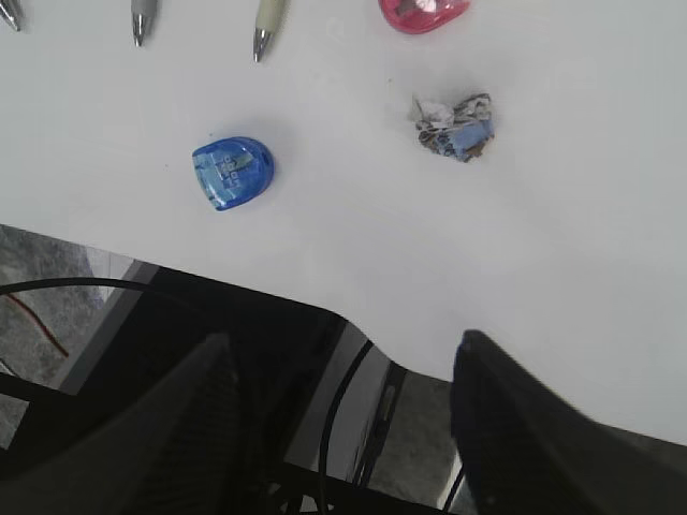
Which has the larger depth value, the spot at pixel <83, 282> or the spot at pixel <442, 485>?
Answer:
the spot at pixel <442, 485>
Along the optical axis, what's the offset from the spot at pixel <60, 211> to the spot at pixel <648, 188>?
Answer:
-5.4 centimetres
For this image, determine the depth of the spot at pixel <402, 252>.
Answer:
29.8 centimetres
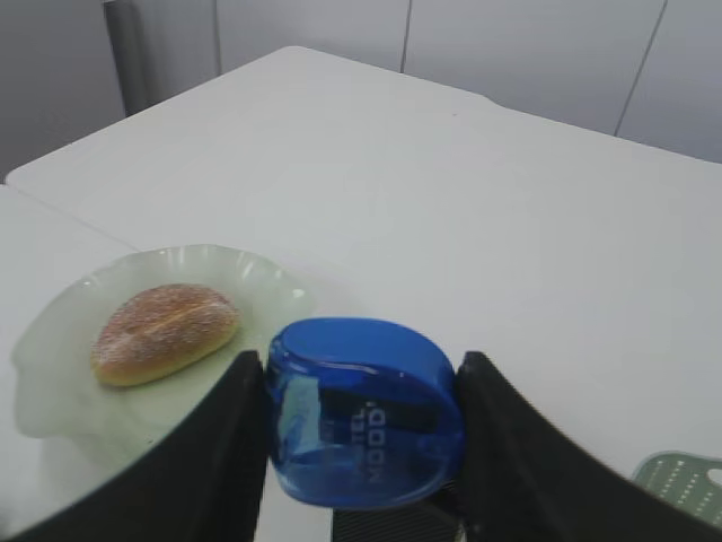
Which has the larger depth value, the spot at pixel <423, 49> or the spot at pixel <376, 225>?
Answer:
the spot at pixel <423, 49>
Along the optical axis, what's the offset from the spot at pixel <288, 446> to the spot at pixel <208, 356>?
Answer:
36.9 centimetres
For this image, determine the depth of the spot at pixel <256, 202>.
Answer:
66.9 centimetres
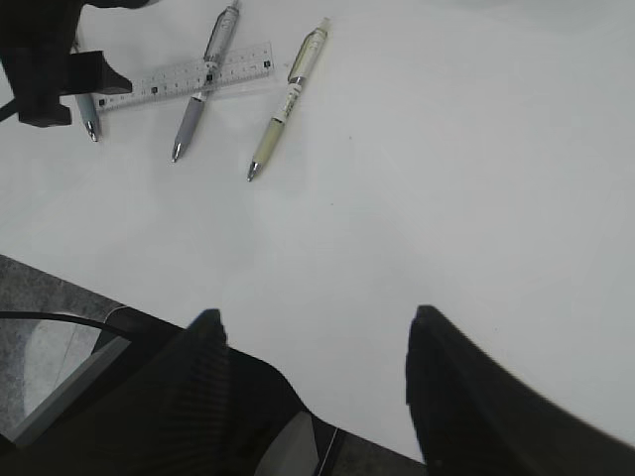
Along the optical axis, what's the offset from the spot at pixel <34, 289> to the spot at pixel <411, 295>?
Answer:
-87.3 centimetres
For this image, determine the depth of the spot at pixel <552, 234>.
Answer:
37.1 centimetres
